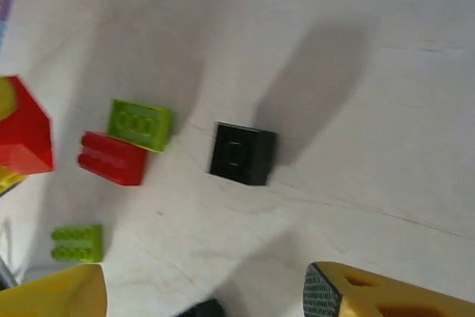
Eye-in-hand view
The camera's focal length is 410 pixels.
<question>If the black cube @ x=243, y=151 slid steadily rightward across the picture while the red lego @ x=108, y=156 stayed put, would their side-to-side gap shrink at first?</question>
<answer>No</answer>
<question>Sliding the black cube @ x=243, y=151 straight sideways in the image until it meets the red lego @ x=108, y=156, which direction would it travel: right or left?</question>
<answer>Left</answer>
